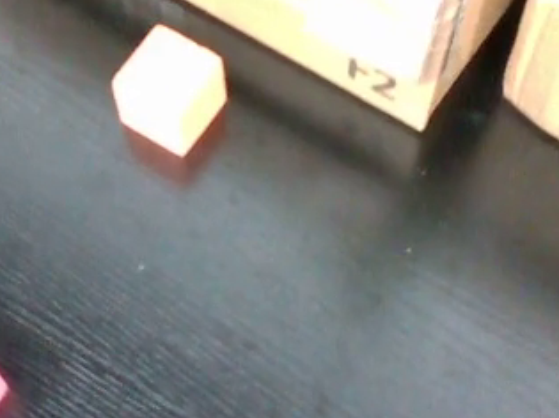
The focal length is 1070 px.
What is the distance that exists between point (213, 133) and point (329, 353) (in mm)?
118

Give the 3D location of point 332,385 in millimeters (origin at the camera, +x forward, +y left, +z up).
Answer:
(450, -22, -74)

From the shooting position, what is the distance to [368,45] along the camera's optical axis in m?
0.462

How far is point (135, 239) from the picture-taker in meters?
0.477

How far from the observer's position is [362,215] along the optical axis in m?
0.484

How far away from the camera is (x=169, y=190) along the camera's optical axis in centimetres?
48.8

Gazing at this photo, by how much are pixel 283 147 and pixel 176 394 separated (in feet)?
0.413

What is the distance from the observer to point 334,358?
455mm

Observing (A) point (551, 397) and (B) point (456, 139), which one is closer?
(A) point (551, 397)

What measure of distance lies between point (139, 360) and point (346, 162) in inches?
5.19

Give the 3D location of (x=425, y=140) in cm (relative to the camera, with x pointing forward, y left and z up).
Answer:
(50.1, -6.7, 3.1)

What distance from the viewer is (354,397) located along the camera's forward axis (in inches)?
17.65

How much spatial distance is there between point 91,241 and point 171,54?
91mm

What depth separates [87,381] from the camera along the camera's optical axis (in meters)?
0.449

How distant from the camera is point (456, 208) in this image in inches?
19.15

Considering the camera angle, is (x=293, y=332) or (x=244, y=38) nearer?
(x=293, y=332)

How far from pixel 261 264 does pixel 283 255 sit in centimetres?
1.0

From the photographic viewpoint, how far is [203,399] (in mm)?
447

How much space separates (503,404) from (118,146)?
206 mm

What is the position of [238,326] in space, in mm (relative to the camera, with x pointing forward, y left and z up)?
(461, 17, -51)
